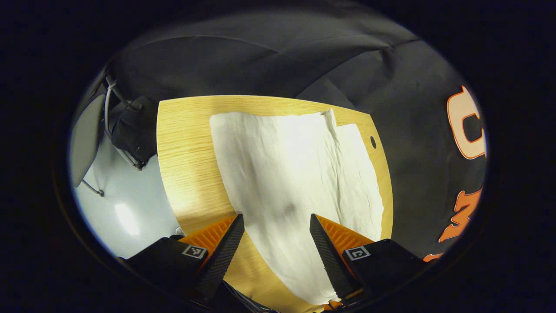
Tell which is farther away: the surface at (253, 134) or the surface at (394, 161). -> The surface at (394, 161)
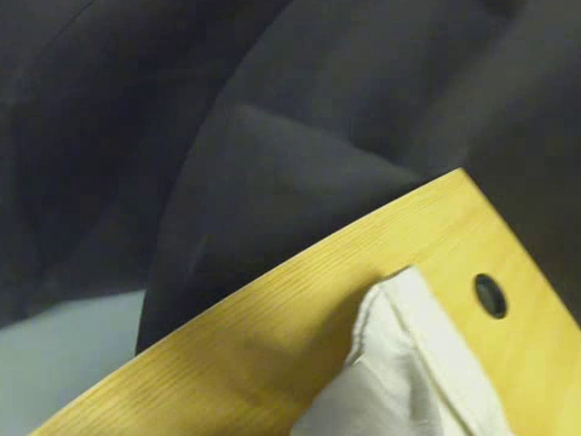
Tell which is farther away: the surface at (501, 280) or the surface at (291, 270). -> The surface at (501, 280)
